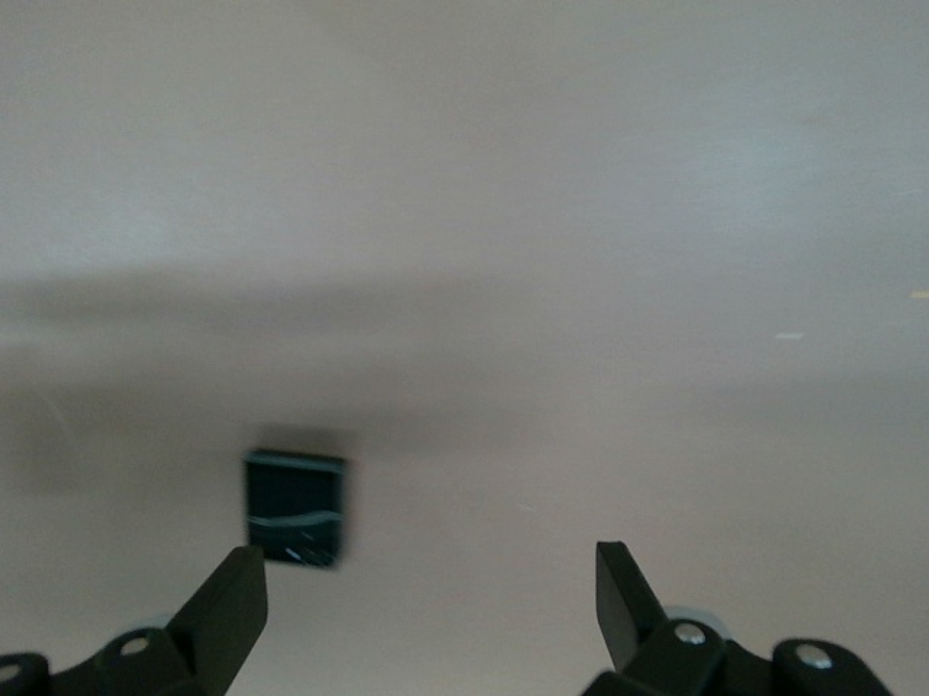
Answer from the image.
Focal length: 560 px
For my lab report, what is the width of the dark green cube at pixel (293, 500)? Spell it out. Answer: sixty-eight millimetres
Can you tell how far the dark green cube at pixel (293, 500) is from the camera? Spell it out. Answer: three hundred ninety-six millimetres
